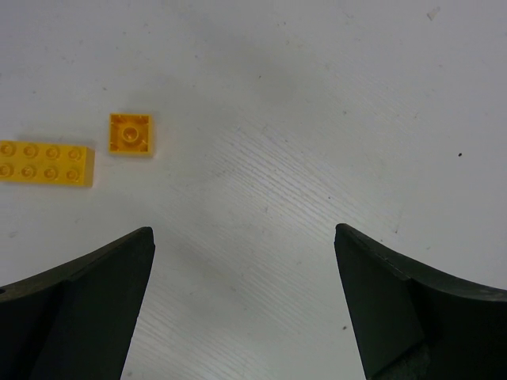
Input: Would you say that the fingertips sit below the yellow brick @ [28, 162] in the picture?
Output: Yes.
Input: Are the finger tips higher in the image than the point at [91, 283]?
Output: Yes.
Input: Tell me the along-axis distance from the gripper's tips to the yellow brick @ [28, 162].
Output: Still 9.2cm.
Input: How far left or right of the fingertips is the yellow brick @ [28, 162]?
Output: Something like 17.0cm left.
